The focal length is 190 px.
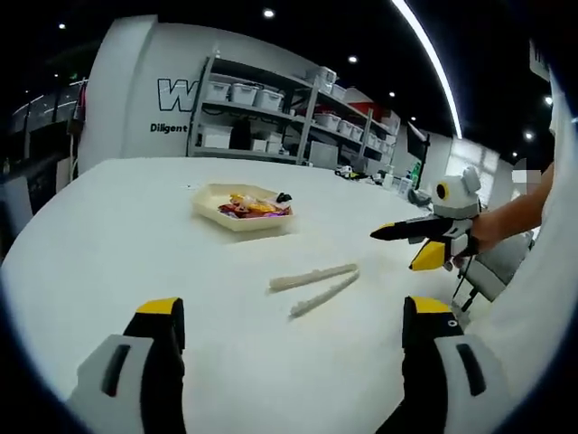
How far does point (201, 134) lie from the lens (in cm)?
198.9

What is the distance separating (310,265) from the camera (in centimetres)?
27.6

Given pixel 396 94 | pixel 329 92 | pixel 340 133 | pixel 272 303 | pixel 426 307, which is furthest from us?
pixel 396 94

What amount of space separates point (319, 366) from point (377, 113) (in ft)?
17.328

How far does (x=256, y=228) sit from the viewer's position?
32.4cm

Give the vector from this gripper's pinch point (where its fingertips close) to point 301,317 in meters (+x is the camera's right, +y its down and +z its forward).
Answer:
(0.011, 0.056, 0.058)

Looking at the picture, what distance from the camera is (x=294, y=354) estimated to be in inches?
5.42

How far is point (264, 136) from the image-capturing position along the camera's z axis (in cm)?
264.8

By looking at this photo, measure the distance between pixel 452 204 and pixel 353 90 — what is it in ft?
14.799

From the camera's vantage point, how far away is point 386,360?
13.5 cm

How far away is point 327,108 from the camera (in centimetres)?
317.6

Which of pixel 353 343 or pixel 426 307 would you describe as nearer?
pixel 426 307

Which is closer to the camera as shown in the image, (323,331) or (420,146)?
(323,331)

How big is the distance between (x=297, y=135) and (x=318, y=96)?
0.764 metres

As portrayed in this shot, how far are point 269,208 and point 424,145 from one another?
2362mm

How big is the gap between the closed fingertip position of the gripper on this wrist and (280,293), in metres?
0.095

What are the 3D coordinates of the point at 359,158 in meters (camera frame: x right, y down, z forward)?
(1.396, -1.220, 3.707)

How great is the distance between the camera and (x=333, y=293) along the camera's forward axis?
226mm

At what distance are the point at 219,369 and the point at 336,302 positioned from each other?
0.506ft

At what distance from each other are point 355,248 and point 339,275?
0.111 metres

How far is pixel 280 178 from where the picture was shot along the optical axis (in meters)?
0.807

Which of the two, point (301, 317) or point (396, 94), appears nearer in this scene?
point (301, 317)

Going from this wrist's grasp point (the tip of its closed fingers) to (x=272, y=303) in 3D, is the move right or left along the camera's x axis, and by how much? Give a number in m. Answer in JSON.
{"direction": "left", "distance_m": 0.020}

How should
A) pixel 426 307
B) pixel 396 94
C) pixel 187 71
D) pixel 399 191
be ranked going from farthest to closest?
pixel 396 94
pixel 187 71
pixel 399 191
pixel 426 307

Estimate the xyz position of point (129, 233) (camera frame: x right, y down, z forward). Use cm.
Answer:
(-26.4, 2.7, 22.4)

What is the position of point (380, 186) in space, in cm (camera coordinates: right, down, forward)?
(72.2, -25.0, 145.1)

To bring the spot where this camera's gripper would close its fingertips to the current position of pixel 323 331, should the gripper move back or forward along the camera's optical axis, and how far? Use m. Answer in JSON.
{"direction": "forward", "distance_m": 0.044}
